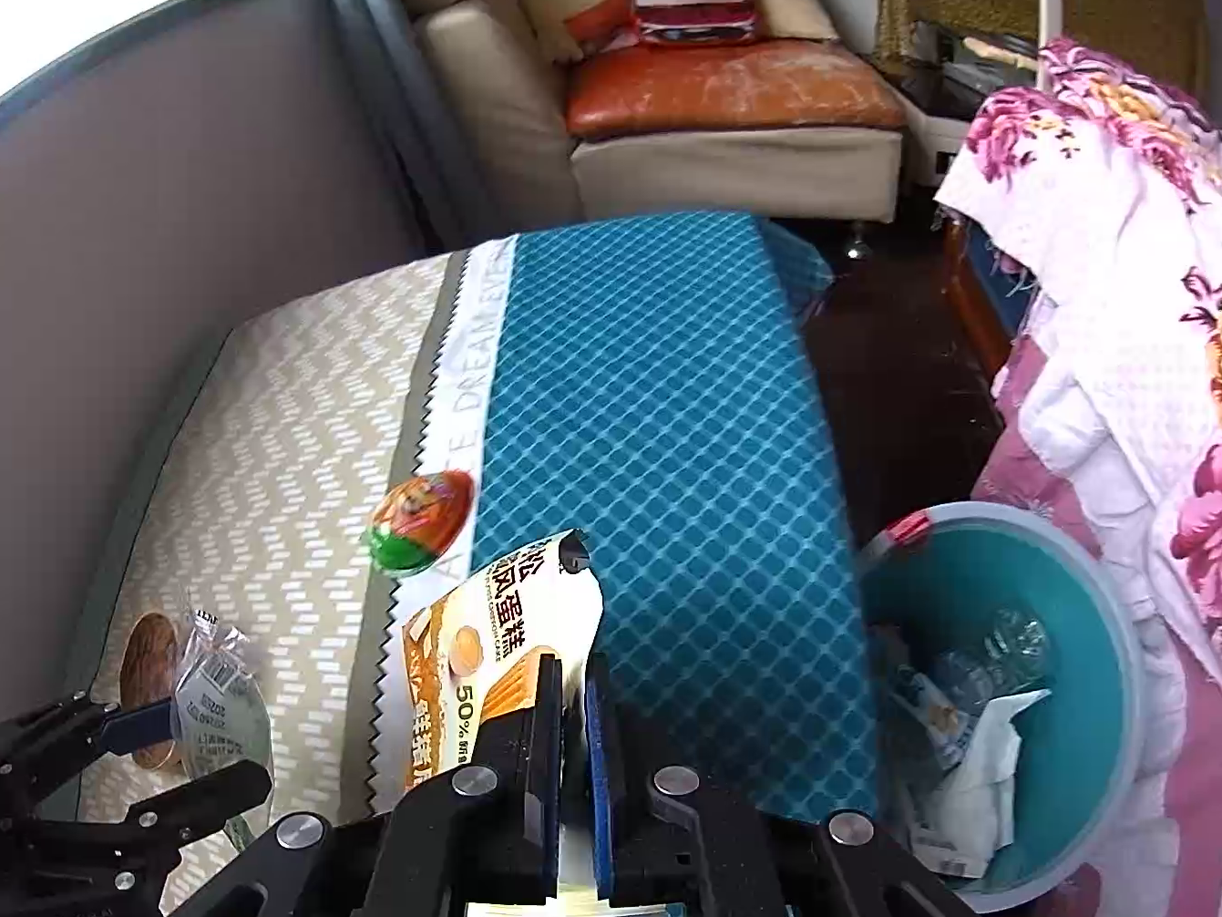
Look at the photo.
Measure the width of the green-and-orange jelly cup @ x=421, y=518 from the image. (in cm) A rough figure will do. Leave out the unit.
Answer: 4
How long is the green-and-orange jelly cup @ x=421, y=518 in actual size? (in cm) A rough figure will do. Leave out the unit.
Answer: 7
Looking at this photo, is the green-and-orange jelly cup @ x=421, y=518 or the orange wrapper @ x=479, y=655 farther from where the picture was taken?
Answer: green-and-orange jelly cup
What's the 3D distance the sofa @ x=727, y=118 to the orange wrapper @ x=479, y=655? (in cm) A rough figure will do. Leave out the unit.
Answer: 101
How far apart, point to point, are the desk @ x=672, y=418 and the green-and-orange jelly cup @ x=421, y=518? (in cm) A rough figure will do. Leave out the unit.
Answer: 14
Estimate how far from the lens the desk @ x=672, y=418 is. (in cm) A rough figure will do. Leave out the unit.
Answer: 30
